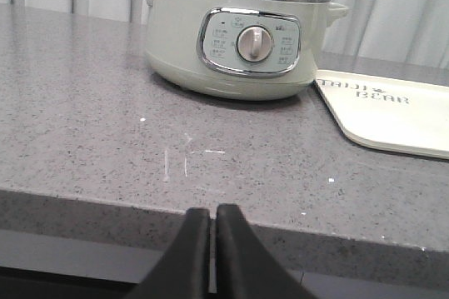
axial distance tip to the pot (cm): 36.5
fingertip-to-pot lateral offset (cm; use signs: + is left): -3.4
